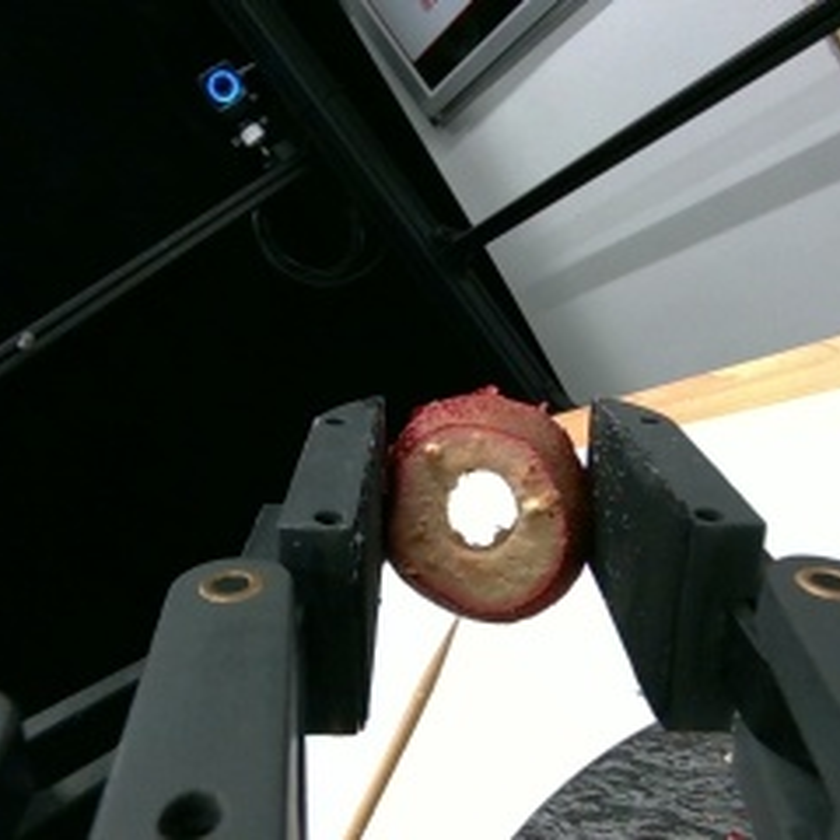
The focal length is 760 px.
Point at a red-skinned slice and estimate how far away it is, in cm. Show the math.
Position in the image: (474, 432)
Edges: (488, 390), (488, 621)
Size in pixels = 621 − 390 = 231 px
Real size ≈ 3.2 cm
Distance from the camera = focal length × real size ÷ size in pixels = 760 × 3.2 ÷ 231 = 10.5 cm
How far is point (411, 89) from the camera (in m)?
1.70
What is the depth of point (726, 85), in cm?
105.3
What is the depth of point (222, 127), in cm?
146.4
